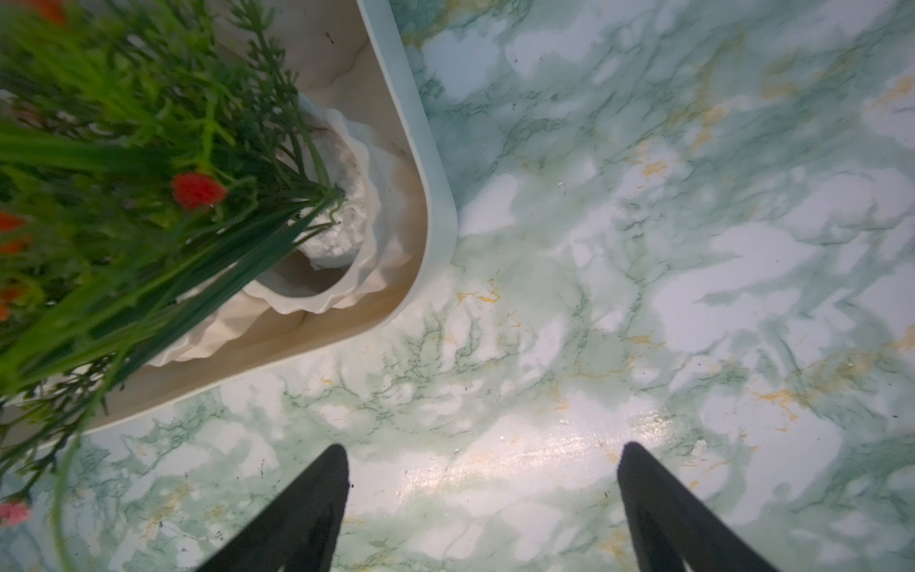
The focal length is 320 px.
Your fingertips get to the potted gypsophila located at (167, 185) if you move the hand 7.9 centimetres left, 7.2 centimetres up and 1.9 centimetres forward.
